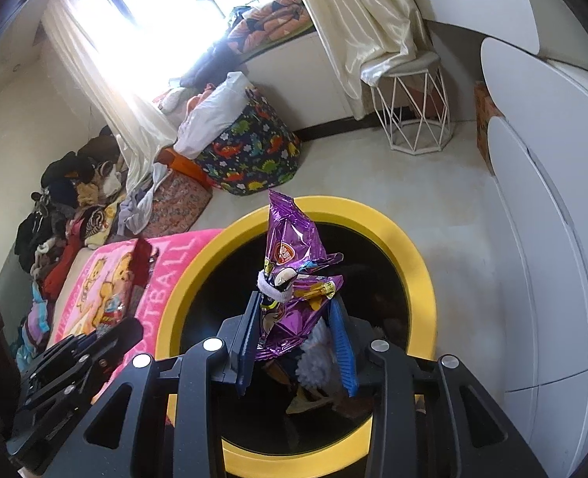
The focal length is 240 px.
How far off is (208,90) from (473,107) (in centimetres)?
138.2

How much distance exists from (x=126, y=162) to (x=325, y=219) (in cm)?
188.3

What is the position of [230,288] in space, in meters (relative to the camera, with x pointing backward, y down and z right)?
(-0.294, 0.062, -0.080)

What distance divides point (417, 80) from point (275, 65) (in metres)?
0.752

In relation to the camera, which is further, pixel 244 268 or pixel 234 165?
pixel 234 165

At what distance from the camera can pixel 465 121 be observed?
92.7 cm

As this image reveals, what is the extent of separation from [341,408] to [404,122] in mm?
1303

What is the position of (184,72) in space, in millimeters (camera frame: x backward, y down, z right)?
(-1230, -1149, -753)

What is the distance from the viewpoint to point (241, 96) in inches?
37.90

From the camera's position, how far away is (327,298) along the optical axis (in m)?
0.113

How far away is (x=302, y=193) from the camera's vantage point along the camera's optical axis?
3.778 feet

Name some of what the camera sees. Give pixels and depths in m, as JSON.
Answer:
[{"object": "crinkly purple wrapper", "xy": [289, 265], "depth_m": 0.110}]

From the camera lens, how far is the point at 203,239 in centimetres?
36.9

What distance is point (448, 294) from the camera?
57.2 cm

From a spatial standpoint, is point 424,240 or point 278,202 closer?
point 278,202

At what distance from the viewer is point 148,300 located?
33.1 cm

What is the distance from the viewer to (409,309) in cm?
14.6

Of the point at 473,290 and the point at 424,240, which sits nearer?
the point at 473,290
